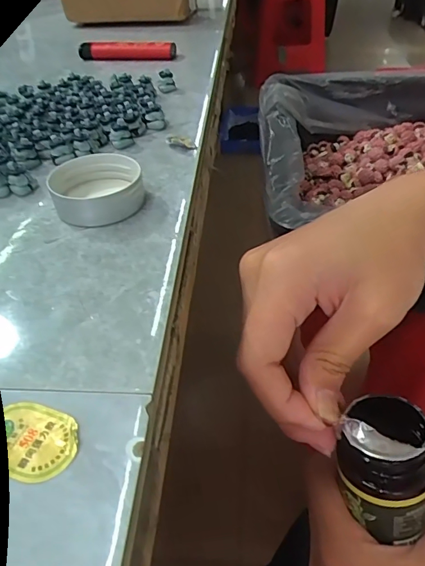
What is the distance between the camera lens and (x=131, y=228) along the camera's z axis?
18.1 centimetres

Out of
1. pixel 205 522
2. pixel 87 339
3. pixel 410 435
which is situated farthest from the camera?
pixel 205 522

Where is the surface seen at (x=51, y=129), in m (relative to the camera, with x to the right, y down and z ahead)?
(-0.088, -0.084, 0.238)

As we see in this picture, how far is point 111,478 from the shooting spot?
0.10 metres

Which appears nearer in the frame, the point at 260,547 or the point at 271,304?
the point at 271,304

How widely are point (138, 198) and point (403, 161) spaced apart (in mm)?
505

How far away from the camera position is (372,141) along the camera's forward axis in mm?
624

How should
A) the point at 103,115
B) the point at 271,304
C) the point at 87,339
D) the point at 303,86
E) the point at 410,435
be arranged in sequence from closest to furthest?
the point at 87,339, the point at 271,304, the point at 410,435, the point at 103,115, the point at 303,86

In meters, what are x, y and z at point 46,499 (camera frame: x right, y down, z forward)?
(-0.039, 0.051, 0.102)

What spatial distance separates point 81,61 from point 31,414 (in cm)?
32.4

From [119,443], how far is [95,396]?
1.7 centimetres

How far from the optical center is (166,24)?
1.383 feet

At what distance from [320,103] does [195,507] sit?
723 mm

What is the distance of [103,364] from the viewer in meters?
0.13

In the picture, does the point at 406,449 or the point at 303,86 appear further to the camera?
the point at 303,86

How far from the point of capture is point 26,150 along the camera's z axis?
0.22 metres

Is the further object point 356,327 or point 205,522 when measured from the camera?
point 205,522

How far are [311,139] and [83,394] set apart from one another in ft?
2.19

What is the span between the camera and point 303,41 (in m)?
2.42

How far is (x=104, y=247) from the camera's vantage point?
0.17m

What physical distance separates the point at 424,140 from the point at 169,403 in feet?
2.10

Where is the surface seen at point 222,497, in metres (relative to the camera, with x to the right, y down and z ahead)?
(0.019, 0.397, 0.806)

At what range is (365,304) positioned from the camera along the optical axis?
17.0 centimetres
